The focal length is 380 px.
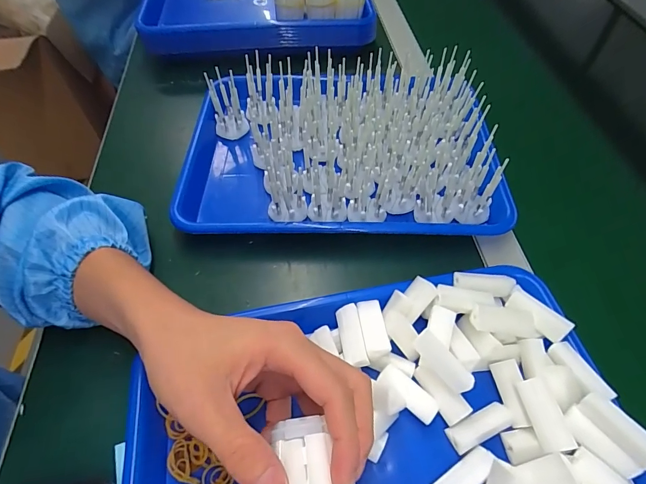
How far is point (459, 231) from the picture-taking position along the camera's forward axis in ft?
1.16

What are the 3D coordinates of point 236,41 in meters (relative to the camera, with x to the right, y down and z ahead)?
(-0.119, -0.279, 0.526)

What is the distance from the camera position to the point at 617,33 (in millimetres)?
1353

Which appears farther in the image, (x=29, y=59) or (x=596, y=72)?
(x=596, y=72)

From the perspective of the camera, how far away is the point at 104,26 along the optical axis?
3.122ft

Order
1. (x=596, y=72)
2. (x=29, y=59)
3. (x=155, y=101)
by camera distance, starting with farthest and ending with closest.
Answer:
(x=596, y=72), (x=29, y=59), (x=155, y=101)

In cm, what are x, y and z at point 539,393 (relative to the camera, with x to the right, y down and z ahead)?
(14.7, 10.3, 25.7)

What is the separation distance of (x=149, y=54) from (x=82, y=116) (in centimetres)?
79.3

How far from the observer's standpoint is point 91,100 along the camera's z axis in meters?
1.14

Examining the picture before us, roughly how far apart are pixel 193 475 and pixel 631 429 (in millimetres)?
279

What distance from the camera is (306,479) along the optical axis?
187 millimetres

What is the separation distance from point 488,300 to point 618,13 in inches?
64.67

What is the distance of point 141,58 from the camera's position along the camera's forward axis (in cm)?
54.2

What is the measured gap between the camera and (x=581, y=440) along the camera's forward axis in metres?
0.25

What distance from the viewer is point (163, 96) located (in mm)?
528

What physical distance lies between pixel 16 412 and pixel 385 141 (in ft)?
1.36

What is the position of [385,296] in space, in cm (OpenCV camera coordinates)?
(5.1, 4.4, 30.8)

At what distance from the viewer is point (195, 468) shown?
25.6 cm

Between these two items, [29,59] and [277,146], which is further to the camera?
[29,59]

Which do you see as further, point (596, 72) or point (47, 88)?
point (596, 72)

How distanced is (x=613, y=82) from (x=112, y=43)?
1637 millimetres

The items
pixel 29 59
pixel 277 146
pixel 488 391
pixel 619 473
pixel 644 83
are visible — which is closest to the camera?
pixel 619 473

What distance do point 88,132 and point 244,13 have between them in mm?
758
